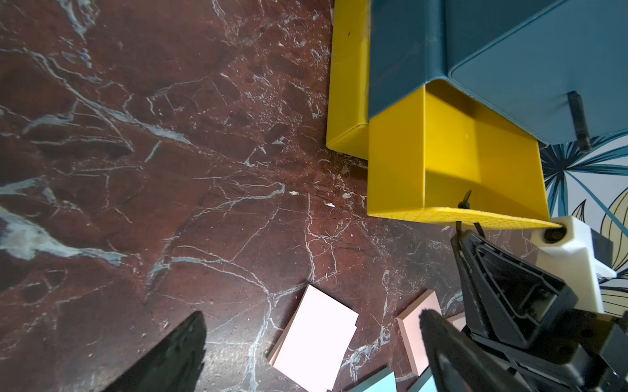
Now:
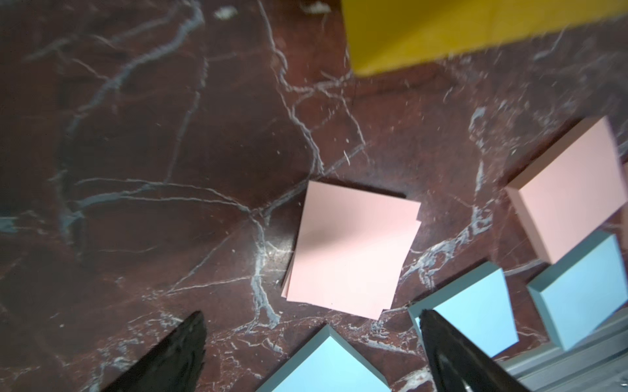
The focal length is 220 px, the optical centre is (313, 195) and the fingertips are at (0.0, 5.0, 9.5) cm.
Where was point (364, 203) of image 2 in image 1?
[332, 307]
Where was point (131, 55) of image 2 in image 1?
[246, 194]
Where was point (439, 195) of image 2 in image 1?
[366, 313]
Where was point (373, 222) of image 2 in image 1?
[333, 320]
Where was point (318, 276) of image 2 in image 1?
[296, 351]
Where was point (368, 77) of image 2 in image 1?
[343, 239]
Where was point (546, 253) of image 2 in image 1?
[416, 369]
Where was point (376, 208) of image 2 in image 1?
[337, 312]
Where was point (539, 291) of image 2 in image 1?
out of view
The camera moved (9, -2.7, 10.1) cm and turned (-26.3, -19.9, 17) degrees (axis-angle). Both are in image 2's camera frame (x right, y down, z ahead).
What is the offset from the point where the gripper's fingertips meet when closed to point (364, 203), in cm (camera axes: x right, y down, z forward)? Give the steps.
Same point in image 1: (332, 307)
Lens distortion: small
Without the rotation = (332, 307) rotated by (26.3, 19.9, -17) degrees = (427, 182)
Disparity in x = 427 - 364 = 63 px
Pixels from centre = 427 - 313 = 114 px
Depth = (focal length × move right - pixels from centre × move ahead) / disparity = (220 × 9 - 114 × 10.1) / 63 = (1980 - 1151.4) / 63 = 828.6 / 63 = 13.2 cm
Right of the camera = (x - centre x) × depth / focal length = (364 - 313) × 13.2 / 220 = 3.1 cm
Down from the camera = (y - centre y) × depth / focal length = (203 - 195) × 13.2 / 220 = 0.5 cm
From the fingertips = (right, down, depth) - fingertips = (3.1, 0.5, 13.2) - (0.0, 5.0, 9.5) = (3.1, -4.5, 3.7) cm
Between the fingers? no
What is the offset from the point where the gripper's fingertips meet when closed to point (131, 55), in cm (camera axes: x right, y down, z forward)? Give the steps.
Same point in image 1: (246, 194)
Lens distortion: small
Without the rotation = (246, 194) rotated by (26.3, 19.9, -17) degrees = (309, 98)
Disparity in x = 309 - 131 = 178 px
Pixels from centre = 309 - 313 = -4 px
Depth = (focal length × move right - pixels from centre × move ahead) / disparity = (220 × 9 - (-4) × 10.1) / 178 = (1980 - (-40.4)) / 178 = 2020.4 / 178 = 11.4 cm
Right of the camera ≈ -9.5 cm
Down from the camera ≈ -6.9 cm
From the fingertips = (right, down, depth) - fingertips = (-9.5, -6.9, 11.4) - (0.0, 5.0, 9.5) = (-9.5, -11.9, 1.9) cm
Between the fingers? no
